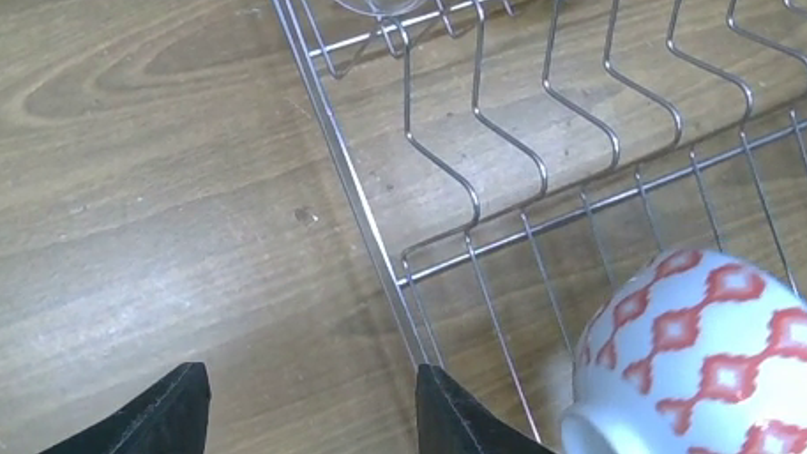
Input: The red-patterned bowl located at (x=721, y=398) is the goal; which way does the dish rack located at (x=534, y=133) move relative to the camera: farther or closer? Answer in JSON.
Output: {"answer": "closer"}
Input: So in this frame, is the gripper off to the left or the right of the dish rack located at (x=534, y=133)? Answer in JSON.
Output: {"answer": "left"}
Input: To drag the dish rack located at (x=534, y=133) across to the red-patterned bowl located at (x=721, y=398), does it go up or down in the image? Answer in JSON.
Output: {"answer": "down"}
Input: Should the robot move its gripper left or right to get away from the red-patterned bowl located at (x=721, y=398)? Answer in JSON.
Output: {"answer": "left"}
